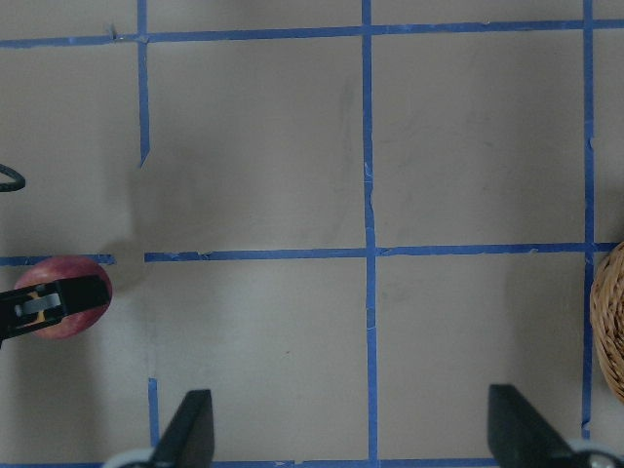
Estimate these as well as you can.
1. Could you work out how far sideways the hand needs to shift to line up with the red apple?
Left 0.257 m
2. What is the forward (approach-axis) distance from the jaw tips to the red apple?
0.279 m
